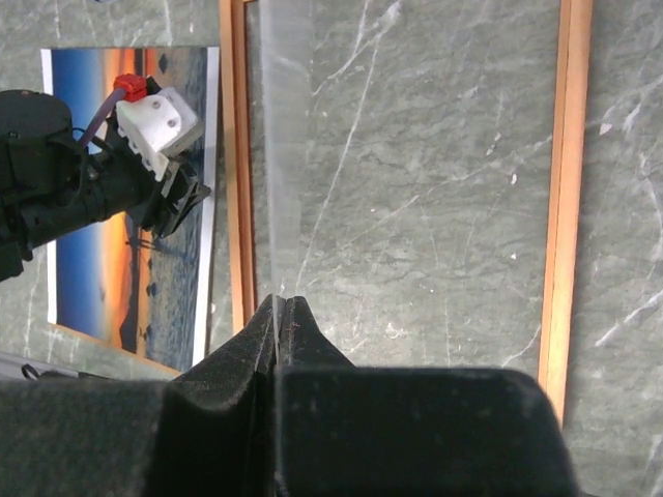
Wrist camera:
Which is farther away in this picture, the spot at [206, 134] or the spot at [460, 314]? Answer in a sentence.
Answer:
That would be the spot at [206, 134].
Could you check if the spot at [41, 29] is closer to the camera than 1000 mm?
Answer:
Yes.
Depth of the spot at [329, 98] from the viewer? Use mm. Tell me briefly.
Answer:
Somewhere near 448 mm.
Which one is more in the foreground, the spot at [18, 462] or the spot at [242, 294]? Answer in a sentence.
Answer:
That's the spot at [18, 462].
